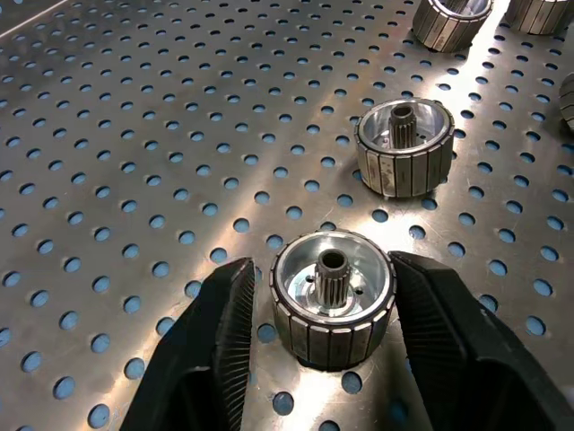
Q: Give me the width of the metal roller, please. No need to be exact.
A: approx. 3cm
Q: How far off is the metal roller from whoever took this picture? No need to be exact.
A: approx. 10cm
